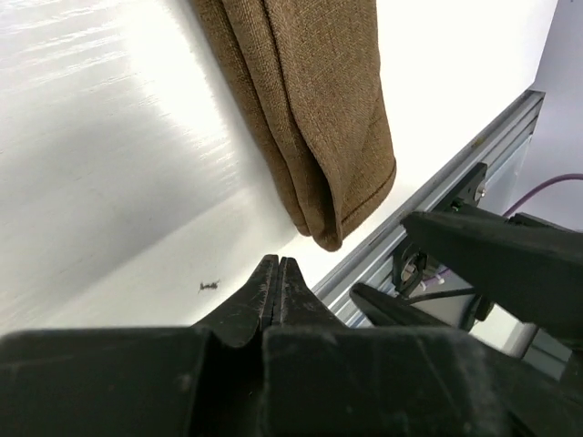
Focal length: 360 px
How far from the camera would you say the spot at pixel column 102, row 257 is?
=> 14.1 cm
How far is the spot at pixel column 417, row 59 from where the picture was taken?
=> 25.3 cm
By what amount is the spot at pixel column 112, row 117 deeper than the spot at pixel column 33, row 73?
=> 2.0 cm
